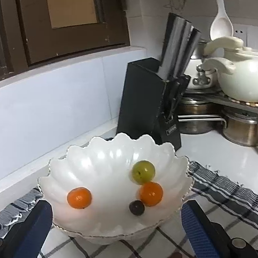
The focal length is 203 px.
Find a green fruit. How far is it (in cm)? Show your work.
Position in the image: (142, 171)
Edge pixels: (137, 183), (149, 161)
Span in the image = √((149 - 137)² + (183 - 161)²) = 25 px
Physical span ≈ 5.0 cm
Distance from the camera = focal length · physical span / span in the image = 203 · 5.0 / 25 = 40.6 cm
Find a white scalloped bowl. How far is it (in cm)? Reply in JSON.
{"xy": [106, 153], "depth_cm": 47.5}
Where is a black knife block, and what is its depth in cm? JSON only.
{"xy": [152, 100], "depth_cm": 41.6}
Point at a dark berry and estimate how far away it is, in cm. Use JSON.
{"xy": [136, 207], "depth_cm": 33.8}
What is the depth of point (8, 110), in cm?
37.0
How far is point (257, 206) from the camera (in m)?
0.310
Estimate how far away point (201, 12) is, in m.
0.453
